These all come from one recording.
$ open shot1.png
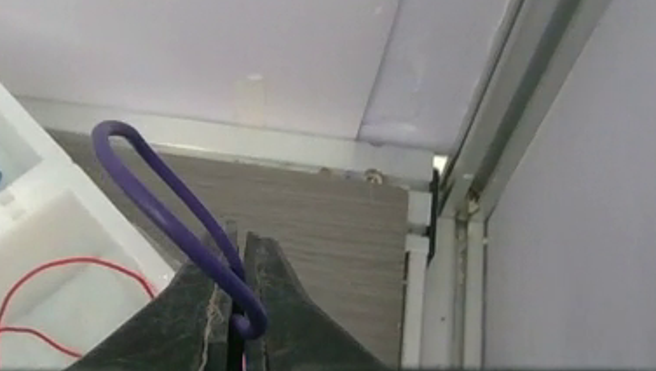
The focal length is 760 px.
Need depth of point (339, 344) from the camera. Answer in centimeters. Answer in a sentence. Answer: The depth is 9.1 centimetres.
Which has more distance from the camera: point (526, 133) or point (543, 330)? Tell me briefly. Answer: Probably point (526, 133).
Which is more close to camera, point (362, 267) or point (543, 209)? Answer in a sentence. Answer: Point (543, 209) is the nearer one.
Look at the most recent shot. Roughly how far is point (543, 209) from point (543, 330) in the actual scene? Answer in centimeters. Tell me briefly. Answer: About 5.7 centimetres.
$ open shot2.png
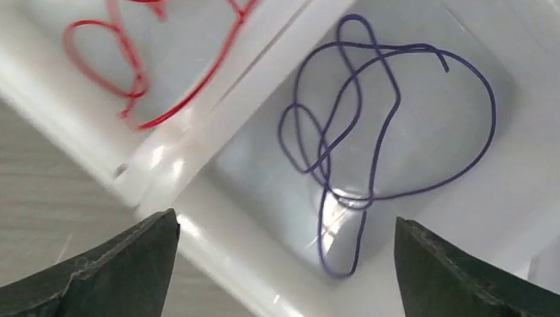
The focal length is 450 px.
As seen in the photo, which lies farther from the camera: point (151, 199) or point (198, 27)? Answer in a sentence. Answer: Point (198, 27) is the farther one.
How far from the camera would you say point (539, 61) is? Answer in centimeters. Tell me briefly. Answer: Around 17.6 centimetres.
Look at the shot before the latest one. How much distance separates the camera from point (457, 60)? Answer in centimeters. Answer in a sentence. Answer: The camera is 39.9 centimetres from point (457, 60).
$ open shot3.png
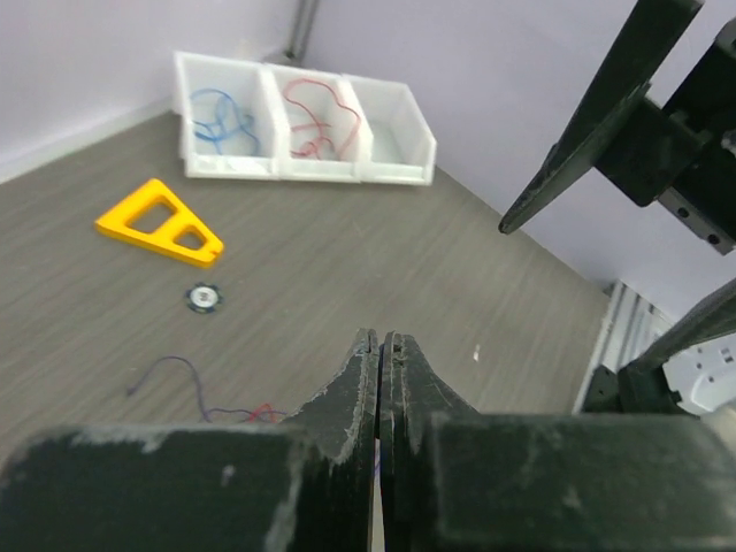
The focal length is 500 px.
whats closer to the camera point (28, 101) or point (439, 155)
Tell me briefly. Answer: Looks like point (28, 101).
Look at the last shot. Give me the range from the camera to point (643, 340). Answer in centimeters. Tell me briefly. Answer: 78.8 centimetres.
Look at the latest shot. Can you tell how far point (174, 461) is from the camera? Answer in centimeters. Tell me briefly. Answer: Depth: 3.2 centimetres.
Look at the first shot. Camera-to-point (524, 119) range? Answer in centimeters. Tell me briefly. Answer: Depth: 39.0 centimetres.
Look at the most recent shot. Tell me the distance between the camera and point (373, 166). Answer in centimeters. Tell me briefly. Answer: Around 73.4 centimetres.
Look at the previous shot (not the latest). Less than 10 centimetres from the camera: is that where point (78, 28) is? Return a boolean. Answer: false
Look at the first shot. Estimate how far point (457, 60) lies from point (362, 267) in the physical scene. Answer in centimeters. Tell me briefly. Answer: Best guess: 12.2 centimetres.
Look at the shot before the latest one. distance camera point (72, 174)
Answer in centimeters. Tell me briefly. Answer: About 24.8 centimetres from the camera.
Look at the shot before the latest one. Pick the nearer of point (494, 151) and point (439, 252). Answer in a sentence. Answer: Point (439, 252) is the nearer one.
